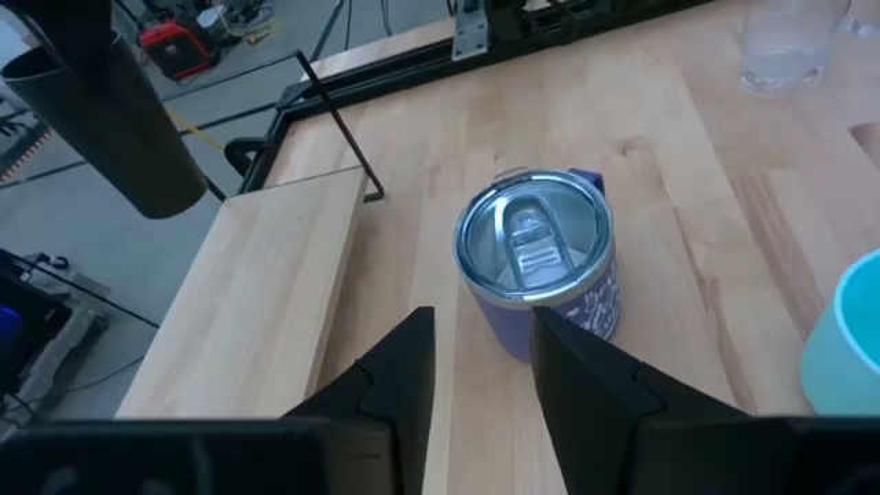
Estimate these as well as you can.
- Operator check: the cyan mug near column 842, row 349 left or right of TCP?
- right
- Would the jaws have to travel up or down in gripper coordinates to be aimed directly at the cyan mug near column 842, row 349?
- down
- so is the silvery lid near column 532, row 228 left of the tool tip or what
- no
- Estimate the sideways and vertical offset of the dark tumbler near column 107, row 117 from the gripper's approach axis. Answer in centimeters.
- 24.1 cm left and 3.9 cm up
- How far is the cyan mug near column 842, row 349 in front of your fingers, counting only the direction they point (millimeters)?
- 78 mm
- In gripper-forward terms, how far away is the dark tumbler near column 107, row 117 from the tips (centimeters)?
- 21.8 cm
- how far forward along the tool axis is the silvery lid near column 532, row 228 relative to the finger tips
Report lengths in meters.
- 0.171 m
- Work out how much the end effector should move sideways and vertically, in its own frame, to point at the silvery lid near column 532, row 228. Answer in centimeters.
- 4.5 cm right and 2.6 cm down
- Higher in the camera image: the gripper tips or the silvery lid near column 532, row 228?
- the silvery lid near column 532, row 228
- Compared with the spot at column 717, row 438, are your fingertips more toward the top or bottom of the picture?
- top
